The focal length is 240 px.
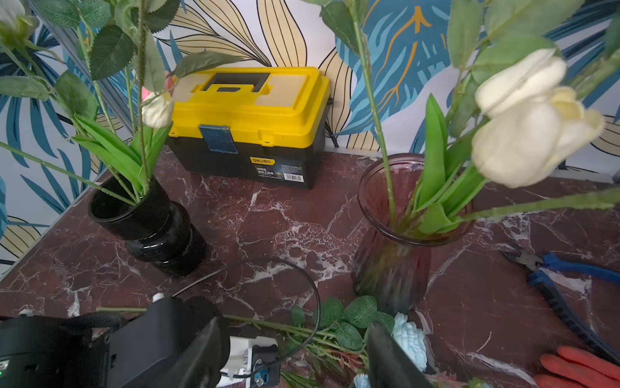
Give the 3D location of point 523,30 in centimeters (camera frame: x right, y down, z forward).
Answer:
(13.6, -9.8, 16.8)

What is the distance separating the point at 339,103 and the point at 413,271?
1.236ft

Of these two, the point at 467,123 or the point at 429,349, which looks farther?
the point at 429,349

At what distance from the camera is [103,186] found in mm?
334

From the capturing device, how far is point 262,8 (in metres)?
0.443

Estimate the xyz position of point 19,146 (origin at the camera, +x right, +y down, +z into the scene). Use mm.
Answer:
(-688, -105, 520)

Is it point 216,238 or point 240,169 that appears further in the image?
point 240,169

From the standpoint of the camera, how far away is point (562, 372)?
0.312m

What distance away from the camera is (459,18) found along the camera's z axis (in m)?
0.196

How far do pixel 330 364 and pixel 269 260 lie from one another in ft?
0.585

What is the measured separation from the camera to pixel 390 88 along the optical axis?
49.3cm

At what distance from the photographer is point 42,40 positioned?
53.7 centimetres

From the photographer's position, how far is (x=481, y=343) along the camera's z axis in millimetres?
346

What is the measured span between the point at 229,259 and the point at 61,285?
13.60 inches

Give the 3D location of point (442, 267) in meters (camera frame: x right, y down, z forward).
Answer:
(0.209, 0.109, 0.409)

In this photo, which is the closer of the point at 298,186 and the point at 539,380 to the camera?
the point at 539,380

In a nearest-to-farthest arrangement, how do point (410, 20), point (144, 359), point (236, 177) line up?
1. point (144, 359)
2. point (410, 20)
3. point (236, 177)

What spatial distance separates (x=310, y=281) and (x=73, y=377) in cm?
30.0

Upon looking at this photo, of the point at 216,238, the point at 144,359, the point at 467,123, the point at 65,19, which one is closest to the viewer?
the point at 144,359

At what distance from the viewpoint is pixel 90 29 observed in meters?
0.300

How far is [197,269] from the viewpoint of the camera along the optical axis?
44.2 cm

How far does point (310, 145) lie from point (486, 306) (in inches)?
13.48

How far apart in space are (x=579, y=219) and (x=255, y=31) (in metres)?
0.647
